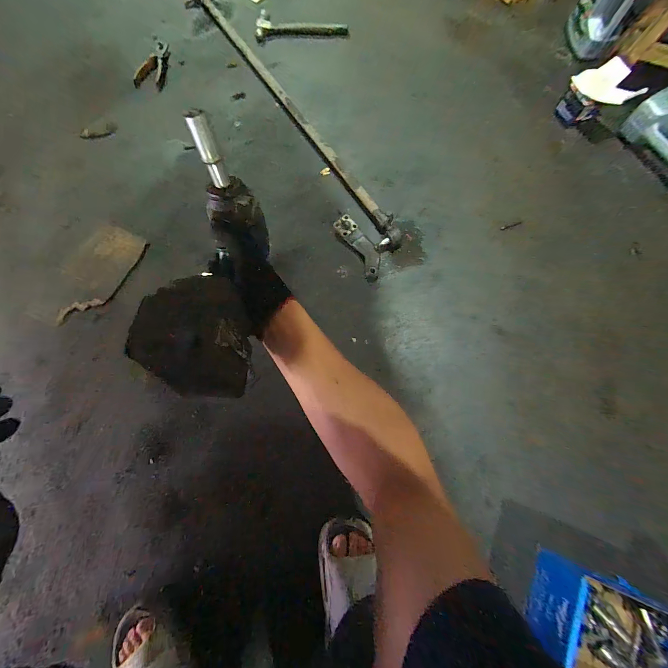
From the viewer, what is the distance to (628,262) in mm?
822

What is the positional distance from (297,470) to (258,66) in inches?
51.45

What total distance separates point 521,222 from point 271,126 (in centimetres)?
81.0

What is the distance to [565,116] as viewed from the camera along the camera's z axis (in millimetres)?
1011

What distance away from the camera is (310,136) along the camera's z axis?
94.7 centimetres

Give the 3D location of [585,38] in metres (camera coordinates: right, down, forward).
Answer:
(0.867, -1.016, 1.076)

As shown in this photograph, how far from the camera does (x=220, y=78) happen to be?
107.3 cm

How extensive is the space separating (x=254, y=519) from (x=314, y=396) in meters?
0.511

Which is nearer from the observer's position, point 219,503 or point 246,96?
point 219,503

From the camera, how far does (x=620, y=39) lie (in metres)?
0.982

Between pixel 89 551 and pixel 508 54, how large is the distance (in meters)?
2.020

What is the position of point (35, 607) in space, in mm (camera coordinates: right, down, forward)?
(-621, 569, 650)

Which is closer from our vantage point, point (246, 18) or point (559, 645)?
point (559, 645)

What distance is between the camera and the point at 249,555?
2.211 feet

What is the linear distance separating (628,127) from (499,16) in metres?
0.698

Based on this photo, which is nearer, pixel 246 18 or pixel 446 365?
pixel 446 365

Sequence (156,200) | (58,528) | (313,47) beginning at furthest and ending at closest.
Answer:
1. (313,47)
2. (156,200)
3. (58,528)

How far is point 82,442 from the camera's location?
752mm

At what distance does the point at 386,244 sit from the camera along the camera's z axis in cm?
82.6

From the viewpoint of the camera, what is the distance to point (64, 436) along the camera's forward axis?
75.4 cm

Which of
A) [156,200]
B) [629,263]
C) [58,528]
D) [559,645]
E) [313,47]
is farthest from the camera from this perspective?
[313,47]

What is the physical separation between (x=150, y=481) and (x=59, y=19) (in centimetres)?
187.6

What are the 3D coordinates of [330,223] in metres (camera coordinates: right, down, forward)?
(-0.010, -0.311, 0.884)
